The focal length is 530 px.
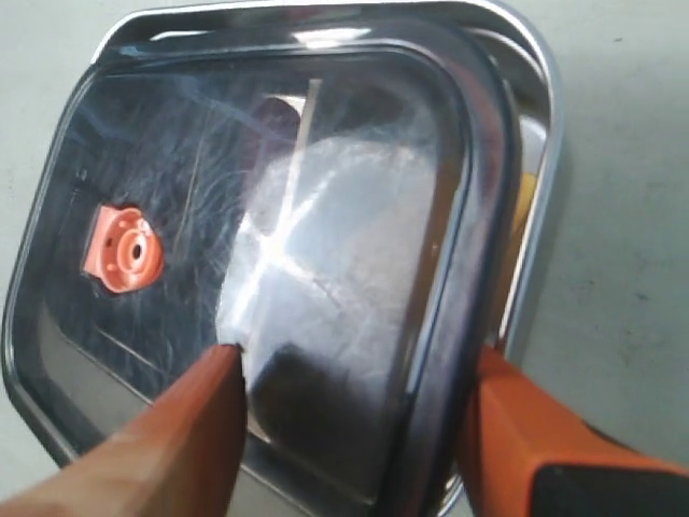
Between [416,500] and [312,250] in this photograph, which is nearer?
[416,500]

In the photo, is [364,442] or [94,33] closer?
[364,442]

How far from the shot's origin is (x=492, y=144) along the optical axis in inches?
3.90

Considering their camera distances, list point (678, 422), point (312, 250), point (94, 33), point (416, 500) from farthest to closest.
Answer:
point (94, 33), point (678, 422), point (312, 250), point (416, 500)

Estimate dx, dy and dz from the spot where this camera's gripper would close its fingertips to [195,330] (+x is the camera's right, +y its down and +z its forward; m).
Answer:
(-0.040, -0.009, 0.019)

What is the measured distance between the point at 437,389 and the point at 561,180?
0.362 feet

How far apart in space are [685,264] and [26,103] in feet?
1.485

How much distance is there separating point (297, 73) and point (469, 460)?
97mm

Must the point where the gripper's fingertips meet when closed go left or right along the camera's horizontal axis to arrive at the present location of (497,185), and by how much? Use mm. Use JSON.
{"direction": "right", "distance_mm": 27}

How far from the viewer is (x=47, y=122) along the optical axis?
39.8 cm

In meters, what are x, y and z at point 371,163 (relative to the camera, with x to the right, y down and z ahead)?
(0.006, -0.016, 0.115)

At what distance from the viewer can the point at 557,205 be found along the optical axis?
0.587 ft

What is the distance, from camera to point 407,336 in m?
0.102

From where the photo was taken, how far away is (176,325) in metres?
0.145

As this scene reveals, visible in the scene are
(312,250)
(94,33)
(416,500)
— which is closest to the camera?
(416,500)

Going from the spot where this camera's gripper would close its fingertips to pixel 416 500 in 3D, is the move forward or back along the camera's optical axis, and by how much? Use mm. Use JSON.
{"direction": "back", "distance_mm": 24}

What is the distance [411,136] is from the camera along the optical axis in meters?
0.110

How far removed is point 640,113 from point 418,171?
0.331 feet

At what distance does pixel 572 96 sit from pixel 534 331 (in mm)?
80

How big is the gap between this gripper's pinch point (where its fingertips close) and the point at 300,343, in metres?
0.015

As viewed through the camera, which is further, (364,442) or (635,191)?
(635,191)

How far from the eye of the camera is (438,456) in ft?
0.314

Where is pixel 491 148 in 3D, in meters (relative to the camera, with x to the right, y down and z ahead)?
(0.028, -0.016, 0.099)

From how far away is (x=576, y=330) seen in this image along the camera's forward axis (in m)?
0.172

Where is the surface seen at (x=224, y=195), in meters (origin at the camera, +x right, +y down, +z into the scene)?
(-0.032, -0.011, 0.142)

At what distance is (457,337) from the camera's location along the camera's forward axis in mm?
96

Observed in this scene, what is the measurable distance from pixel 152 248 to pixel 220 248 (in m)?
0.029
